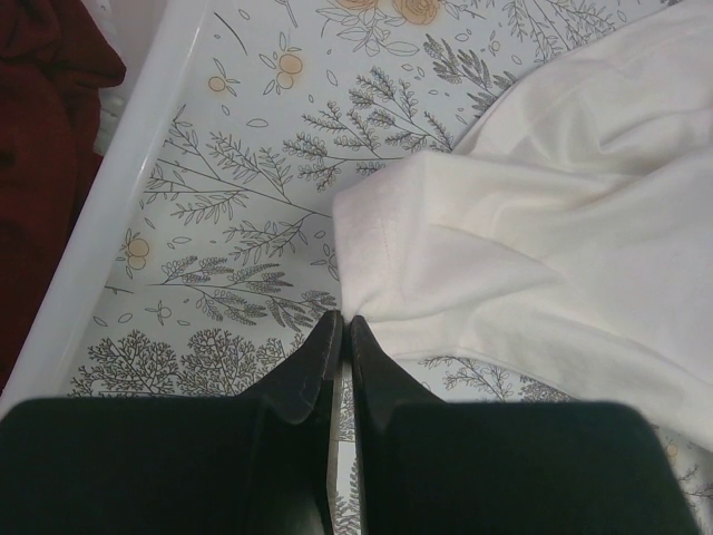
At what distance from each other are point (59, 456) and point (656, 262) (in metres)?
0.329

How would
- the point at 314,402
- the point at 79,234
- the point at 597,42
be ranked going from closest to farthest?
the point at 314,402
the point at 79,234
the point at 597,42

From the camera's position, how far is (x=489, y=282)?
24.1 cm

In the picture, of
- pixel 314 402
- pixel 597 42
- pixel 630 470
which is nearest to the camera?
pixel 630 470

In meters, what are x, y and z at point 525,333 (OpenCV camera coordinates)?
(0.106, 0.037, 0.259)

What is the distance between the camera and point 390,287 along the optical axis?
21.4cm

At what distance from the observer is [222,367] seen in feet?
0.785

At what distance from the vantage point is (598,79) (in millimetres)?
280

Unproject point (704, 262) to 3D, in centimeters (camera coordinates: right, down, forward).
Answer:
(23.2, -0.6, 28.1)

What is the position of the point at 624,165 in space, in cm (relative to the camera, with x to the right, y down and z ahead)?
(17.8, -6.8, 27.8)

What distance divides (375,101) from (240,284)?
132 mm

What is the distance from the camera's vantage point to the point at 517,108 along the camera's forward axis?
269 millimetres

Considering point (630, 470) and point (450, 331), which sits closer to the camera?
point (630, 470)

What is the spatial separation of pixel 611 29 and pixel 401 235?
222mm

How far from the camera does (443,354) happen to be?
25.9cm

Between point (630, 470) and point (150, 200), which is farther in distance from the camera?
point (150, 200)

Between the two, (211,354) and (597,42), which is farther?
(597,42)

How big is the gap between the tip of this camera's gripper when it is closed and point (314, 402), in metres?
0.074

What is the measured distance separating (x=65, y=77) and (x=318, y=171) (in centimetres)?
12.5

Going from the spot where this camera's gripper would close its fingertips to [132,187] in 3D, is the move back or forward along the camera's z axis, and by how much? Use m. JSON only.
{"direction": "back", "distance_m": 0.018}

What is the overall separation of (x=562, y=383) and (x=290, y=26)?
0.268 meters

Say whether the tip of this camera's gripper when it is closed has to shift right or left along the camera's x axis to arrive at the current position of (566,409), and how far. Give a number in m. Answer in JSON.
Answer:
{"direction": "right", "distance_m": 0.018}

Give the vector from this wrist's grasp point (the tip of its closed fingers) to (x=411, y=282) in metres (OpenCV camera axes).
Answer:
(0.034, -0.012, 0.074)

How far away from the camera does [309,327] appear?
25.0 cm

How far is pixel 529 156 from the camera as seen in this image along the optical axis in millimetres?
267

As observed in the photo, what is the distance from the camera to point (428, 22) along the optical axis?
26.2 centimetres

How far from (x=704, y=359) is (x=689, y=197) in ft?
0.342
